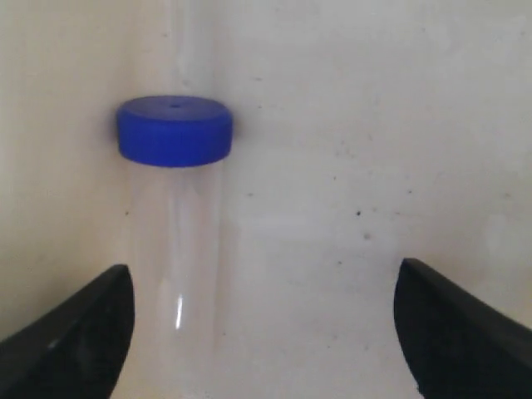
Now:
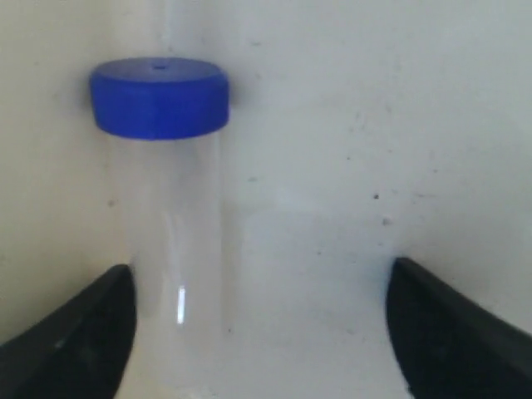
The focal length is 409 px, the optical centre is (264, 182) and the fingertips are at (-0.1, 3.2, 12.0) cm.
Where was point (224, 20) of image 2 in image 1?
[232, 66]
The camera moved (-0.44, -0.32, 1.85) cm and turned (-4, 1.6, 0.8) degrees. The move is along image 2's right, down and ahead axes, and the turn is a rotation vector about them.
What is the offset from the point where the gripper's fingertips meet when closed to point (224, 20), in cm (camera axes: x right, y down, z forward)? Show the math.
Same point in image 1: (232, 66)
Lens distortion: small
Corrected for the turn = (232, 66) rotated by (4, -1.6, -0.8) degrees = (218, 35)
Disparity in y = 35 - 20 = 15 px
Pixels from centre = 35 - 182 = -147 px
Depth = (focal length * move down - pixels from centre * move ahead) / disparity = (409 * (-0.32) - (-147) * 1.85) / 15 = (-130.88 - (-271.95)) / 15 = 141.07 / 15 = 9.4 cm
Right of the camera = (x - centre x) * depth / focal length = (224 - 264) * 9.4 / 409 = -0.9 cm
Down from the camera = (y - centre y) * depth / focal length = (20 - 182) * 9.4 / 409 = -3.7 cm
Offset = (right, down, depth) - fingertips = (-0.9, -3.7, 9.4) - (-0.1, 3.2, 12.0) = (-0.8, -6.9, -2.6) cm
Between the fingers? no
